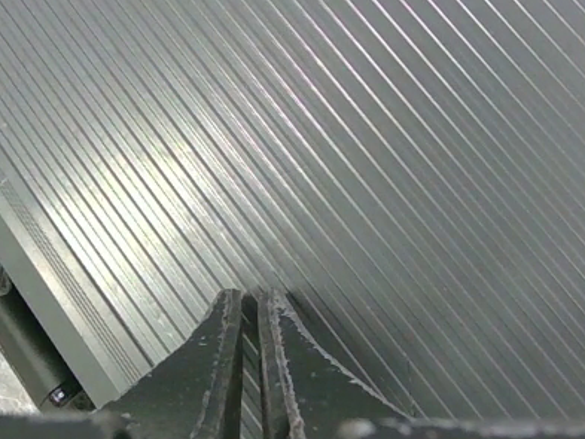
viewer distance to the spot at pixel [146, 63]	16.3 centimeters
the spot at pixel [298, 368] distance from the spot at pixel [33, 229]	9.5 centimeters
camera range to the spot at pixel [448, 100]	15.3 centimeters
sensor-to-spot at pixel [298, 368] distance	9.5 centimeters
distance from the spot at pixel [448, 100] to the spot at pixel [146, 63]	7.5 centimeters
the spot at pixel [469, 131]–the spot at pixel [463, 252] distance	2.8 centimeters
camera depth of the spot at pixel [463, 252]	15.0 centimeters
